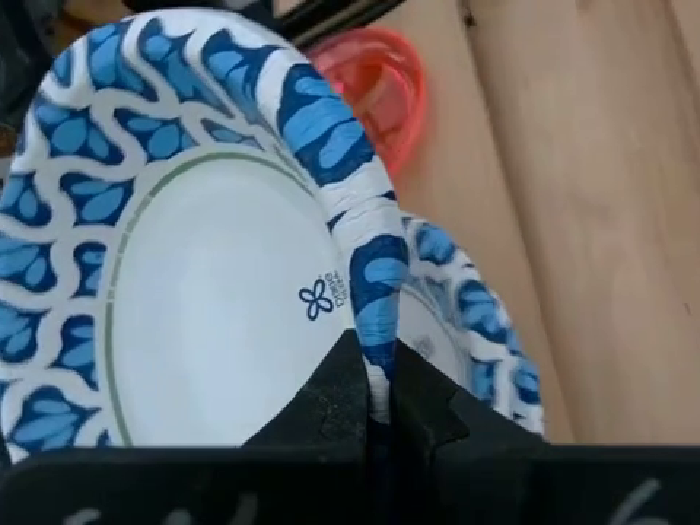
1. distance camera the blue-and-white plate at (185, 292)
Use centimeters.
16.1 centimeters
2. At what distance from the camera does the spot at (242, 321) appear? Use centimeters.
14.9 centimeters
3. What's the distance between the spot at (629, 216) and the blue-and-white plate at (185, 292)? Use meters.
0.236 meters
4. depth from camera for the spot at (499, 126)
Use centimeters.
32.5 centimeters
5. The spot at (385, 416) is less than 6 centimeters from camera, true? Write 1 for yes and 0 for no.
0
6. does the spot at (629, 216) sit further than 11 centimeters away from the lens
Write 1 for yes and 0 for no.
1
